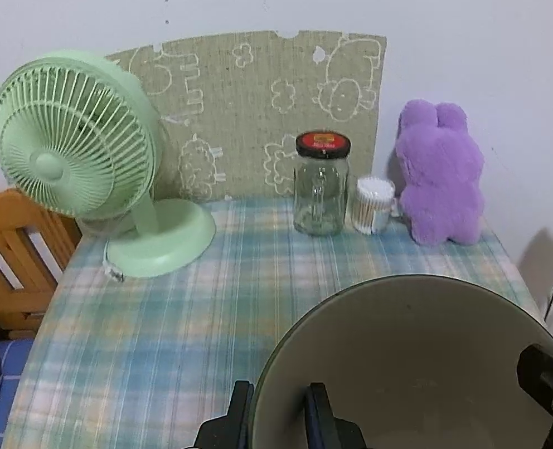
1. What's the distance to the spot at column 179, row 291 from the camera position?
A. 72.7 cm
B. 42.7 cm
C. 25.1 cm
B.
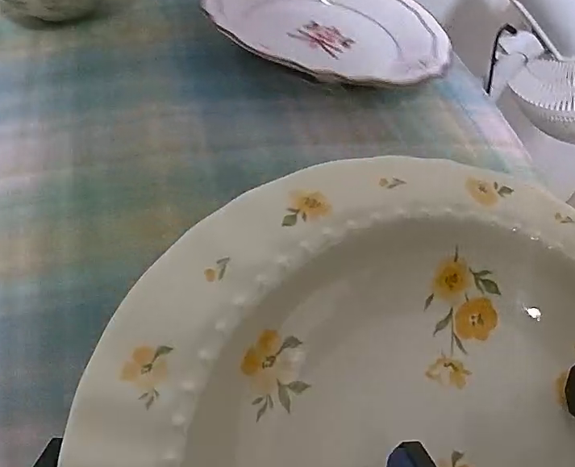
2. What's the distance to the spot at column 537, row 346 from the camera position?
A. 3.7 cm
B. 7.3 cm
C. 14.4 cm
C.
